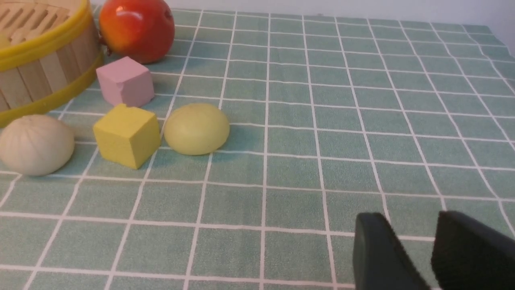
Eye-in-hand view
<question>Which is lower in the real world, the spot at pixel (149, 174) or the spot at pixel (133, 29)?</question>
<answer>It's the spot at pixel (149, 174).</answer>
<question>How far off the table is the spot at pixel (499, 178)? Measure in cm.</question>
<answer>It's 0.0 centimeters up.</answer>
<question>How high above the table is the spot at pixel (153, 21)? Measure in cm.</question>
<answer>Its height is 6.0 centimeters.</answer>
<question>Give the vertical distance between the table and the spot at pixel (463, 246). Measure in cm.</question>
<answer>Its height is 14.0 centimeters.</answer>
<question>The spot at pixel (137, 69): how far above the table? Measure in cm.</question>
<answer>It's 3.7 centimeters up.</answer>
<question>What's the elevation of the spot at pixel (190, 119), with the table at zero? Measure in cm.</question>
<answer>It's 3.5 centimeters up.</answer>
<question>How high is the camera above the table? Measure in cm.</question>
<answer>It's 22.4 centimeters up.</answer>
